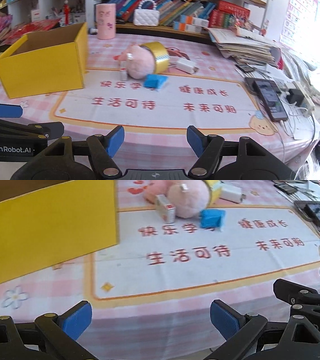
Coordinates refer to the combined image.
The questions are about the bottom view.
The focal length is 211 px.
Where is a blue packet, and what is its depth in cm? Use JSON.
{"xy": [211, 219], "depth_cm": 35.5}
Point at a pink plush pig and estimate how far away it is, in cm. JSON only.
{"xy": [186, 195], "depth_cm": 33.4}
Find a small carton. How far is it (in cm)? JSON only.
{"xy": [165, 209], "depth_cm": 35.6}
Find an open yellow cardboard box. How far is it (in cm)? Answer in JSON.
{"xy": [32, 224], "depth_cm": 22.0}
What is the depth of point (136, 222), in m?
0.36
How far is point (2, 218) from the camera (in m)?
0.19
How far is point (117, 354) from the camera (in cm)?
27.4
